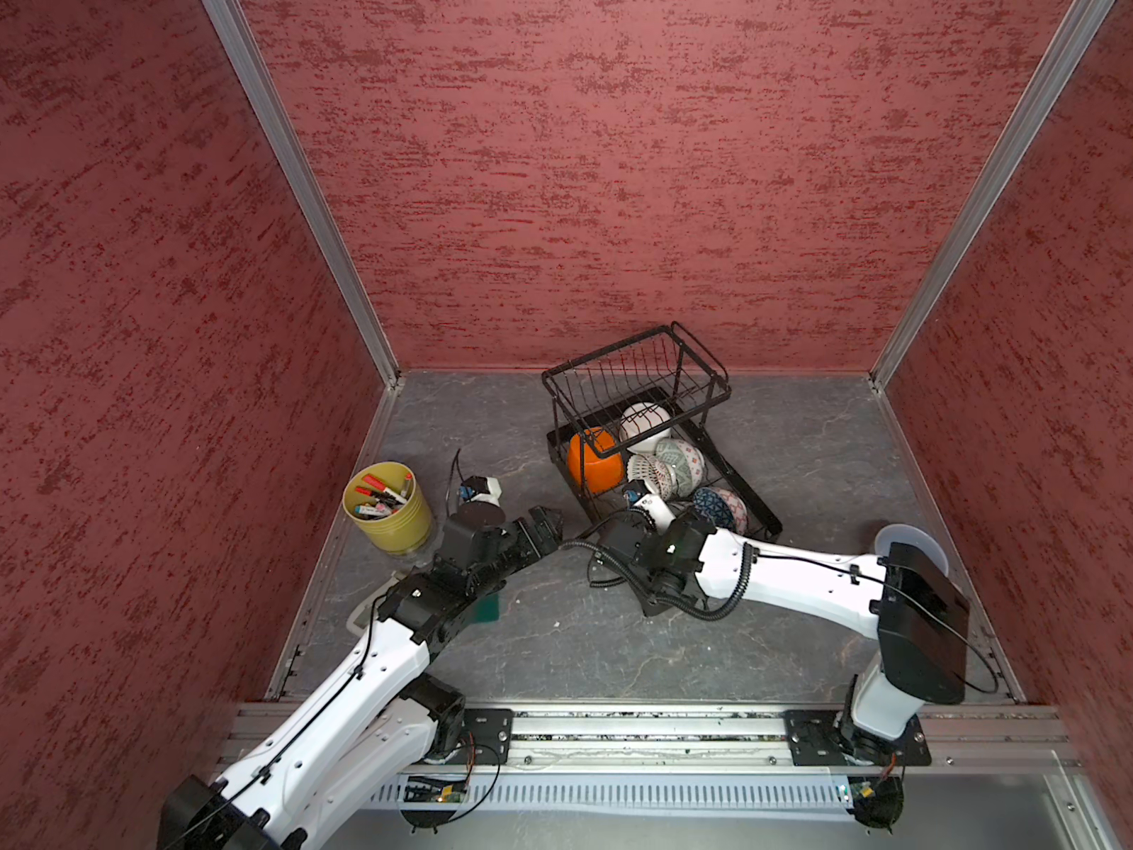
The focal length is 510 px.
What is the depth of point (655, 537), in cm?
64.2
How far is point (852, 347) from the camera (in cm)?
121.9
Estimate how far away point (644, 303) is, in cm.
111.4
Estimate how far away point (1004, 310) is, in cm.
89.2
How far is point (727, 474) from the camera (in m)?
1.001
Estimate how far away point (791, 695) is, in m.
0.797
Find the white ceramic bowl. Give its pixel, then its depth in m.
(645, 424), 0.813 m
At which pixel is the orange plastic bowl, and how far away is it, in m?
(594, 462), 0.951 m
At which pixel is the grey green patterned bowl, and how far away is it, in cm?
(686, 463), 93.5 cm
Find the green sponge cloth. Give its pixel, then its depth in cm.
(488, 607), 87.9 cm
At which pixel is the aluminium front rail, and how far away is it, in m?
(679, 739), 0.762 m
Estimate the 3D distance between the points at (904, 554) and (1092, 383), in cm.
51.2
